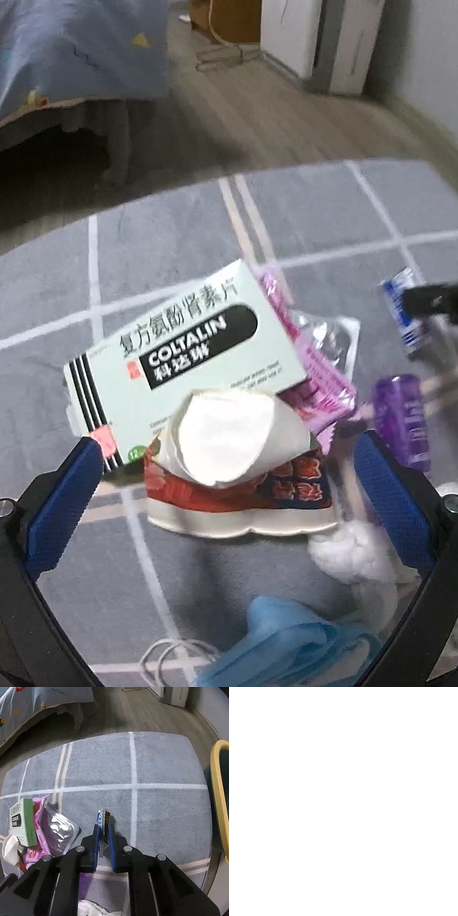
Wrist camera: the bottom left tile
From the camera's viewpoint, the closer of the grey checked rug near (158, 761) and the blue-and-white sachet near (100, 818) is the blue-and-white sachet.
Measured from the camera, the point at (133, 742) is 16.3cm away.
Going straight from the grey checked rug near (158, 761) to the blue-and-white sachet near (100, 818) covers 12.1cm.
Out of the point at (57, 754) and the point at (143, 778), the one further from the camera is the point at (57, 754).
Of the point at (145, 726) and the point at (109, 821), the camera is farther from the point at (145, 726).
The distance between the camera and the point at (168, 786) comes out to 14.1cm.
